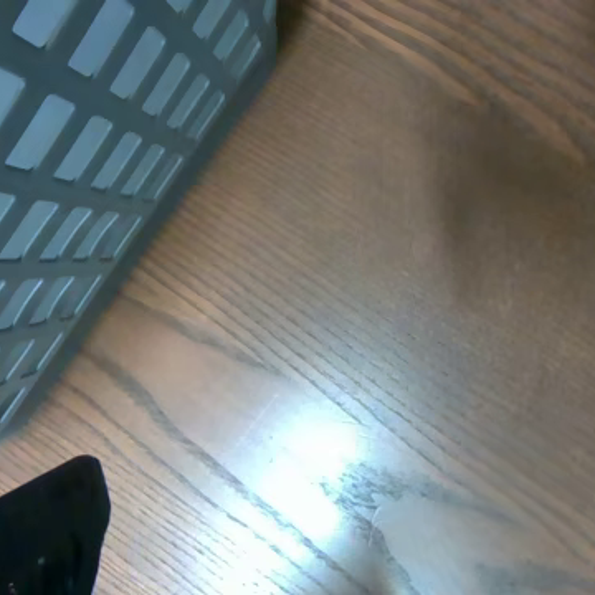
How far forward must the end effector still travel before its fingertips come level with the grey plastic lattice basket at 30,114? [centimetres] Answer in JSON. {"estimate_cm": 10}
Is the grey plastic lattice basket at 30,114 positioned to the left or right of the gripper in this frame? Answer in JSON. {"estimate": "left"}
